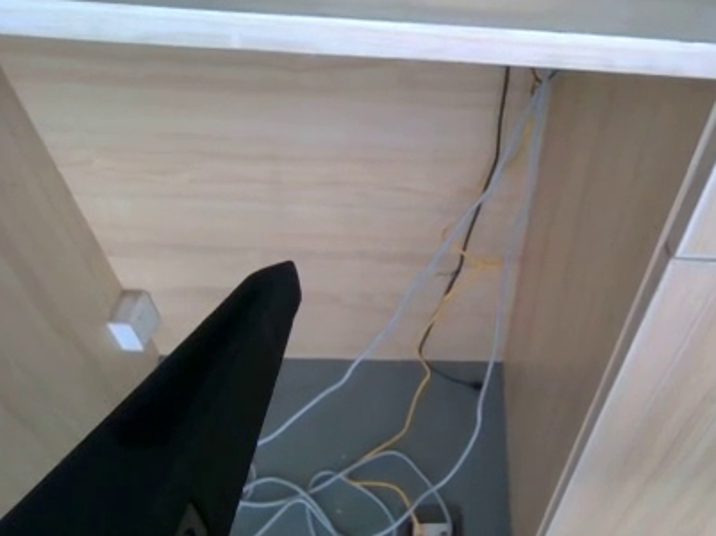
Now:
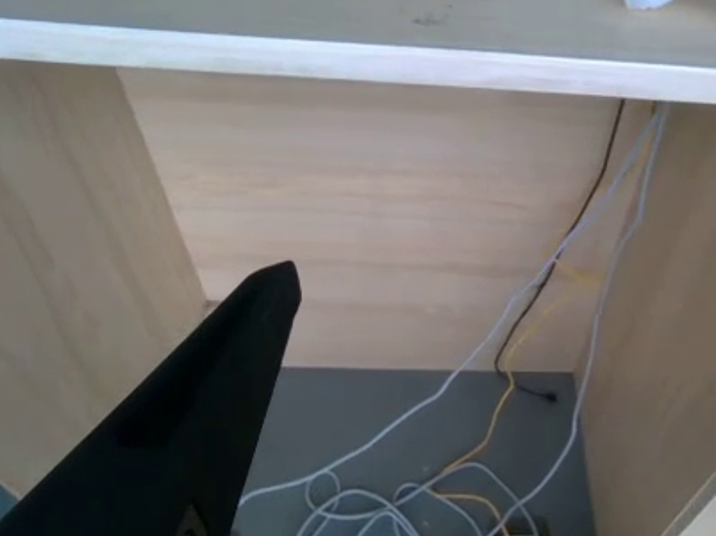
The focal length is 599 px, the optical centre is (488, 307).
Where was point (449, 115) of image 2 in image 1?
[335, 97]
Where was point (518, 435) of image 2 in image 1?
[440, 423]
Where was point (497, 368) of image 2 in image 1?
[418, 357]
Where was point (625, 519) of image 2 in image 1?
[525, 505]
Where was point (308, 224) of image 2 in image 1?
[211, 209]
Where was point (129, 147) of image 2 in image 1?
[12, 130]
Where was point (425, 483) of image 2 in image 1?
[342, 471]
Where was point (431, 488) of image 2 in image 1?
[347, 476]
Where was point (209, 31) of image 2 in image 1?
out of view
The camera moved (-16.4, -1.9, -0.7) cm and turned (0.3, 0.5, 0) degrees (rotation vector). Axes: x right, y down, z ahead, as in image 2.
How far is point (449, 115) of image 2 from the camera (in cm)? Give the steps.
In image 1: (335, 97)
Lens distortion: small
Corrected for the turn = (335, 97) rotated by (-0.3, -0.5, 0) degrees = (330, 100)
Shift in x = 330 - 449 = -119 px
Pixels from centre = 330 - 488 = -158 px
Depth = (focal length × move right - pixels from centre × move ahead) / shift = (599 × (-16.4) - (-158) × (-0.7)) / (-119) = (-9823.6 - 110.6) / (-119) = -9934.2 / (-119) = 83.5 cm
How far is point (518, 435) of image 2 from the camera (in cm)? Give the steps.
In image 1: (440, 423)
Lens distortion: small
Corrected for the turn = (440, 423) rotated by (-0.3, -0.5, 0) degrees = (435, 426)
Shift in x = 435 - 518 = -83 px
Pixels from centre = 435 - 488 = -53 px
Depth = (focal length × move right - pixels from centre × move ahead) / shift = (599 × (-16.4) - (-53) × (-0.7)) / (-83) = (-9823.6 - 37.1) / (-83) = -9860.7 / (-83) = 118.8 cm
